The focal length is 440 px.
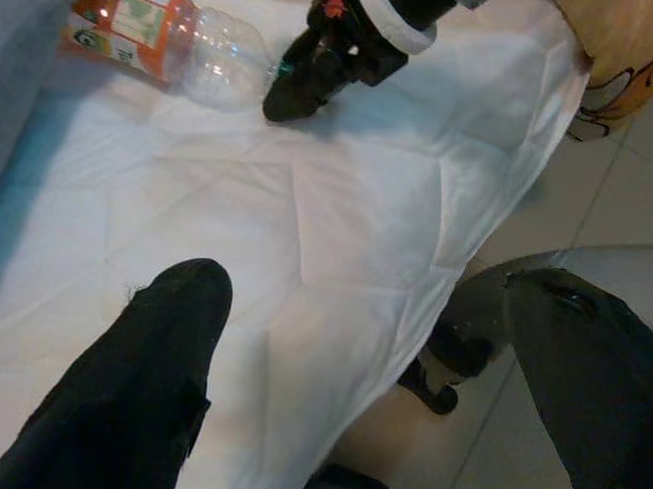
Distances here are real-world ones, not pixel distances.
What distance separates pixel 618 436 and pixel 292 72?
0.240m

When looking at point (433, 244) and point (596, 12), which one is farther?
point (596, 12)

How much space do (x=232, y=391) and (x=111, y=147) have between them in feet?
0.523

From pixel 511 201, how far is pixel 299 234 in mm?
217

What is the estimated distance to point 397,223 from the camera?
0.291m

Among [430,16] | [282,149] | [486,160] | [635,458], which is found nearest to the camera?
[635,458]

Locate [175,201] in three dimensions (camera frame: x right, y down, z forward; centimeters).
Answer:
(-8.7, -2.5, 25.7)

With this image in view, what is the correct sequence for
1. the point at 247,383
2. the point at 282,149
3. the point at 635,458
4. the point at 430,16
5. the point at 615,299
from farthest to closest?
1. the point at 282,149
2. the point at 247,383
3. the point at 430,16
4. the point at 615,299
5. the point at 635,458

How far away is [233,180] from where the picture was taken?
26.9 cm

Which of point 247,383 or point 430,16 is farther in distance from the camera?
point 247,383

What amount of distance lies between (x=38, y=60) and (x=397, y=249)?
8.85 inches

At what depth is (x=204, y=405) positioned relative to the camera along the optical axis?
0.081 meters

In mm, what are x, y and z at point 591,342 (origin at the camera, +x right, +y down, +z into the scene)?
(43, 16, 72)

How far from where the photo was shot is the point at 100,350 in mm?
67

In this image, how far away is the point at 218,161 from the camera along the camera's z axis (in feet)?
0.890

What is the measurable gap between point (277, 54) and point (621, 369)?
291mm

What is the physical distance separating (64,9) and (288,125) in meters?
0.134

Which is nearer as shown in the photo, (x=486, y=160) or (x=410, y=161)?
(x=410, y=161)

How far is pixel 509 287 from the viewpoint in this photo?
0.331 feet

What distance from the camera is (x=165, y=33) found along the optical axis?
26.4 cm

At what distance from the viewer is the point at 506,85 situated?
0.350 metres

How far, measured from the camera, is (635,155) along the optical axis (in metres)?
1.043

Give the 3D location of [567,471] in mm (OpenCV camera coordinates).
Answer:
(40, 38, 72)
